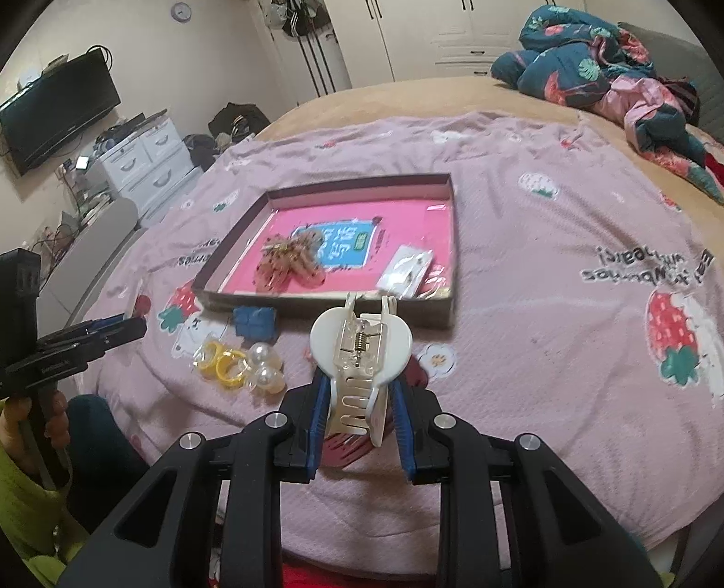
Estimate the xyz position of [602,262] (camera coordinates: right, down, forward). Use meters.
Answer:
(0.268, -0.036, 0.231)

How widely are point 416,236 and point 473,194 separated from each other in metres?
0.111

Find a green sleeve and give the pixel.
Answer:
(19, 506)

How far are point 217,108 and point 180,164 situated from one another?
3.547ft

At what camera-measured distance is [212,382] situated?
25.4cm

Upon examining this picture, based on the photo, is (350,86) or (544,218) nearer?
(544,218)

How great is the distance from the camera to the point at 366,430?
0.374 ft

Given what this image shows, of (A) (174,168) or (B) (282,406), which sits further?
(A) (174,168)

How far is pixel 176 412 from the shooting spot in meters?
0.237

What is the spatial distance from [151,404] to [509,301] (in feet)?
1.318

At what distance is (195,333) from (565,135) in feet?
2.565

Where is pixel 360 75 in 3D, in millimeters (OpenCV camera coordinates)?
(-8, -2006, 2054)

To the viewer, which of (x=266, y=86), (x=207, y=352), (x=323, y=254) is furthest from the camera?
(x=266, y=86)

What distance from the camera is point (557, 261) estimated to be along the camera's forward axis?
0.249 meters

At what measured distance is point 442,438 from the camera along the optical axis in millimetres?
71

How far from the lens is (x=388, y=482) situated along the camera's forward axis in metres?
0.165

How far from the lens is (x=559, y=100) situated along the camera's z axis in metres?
0.682

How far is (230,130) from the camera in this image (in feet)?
5.989
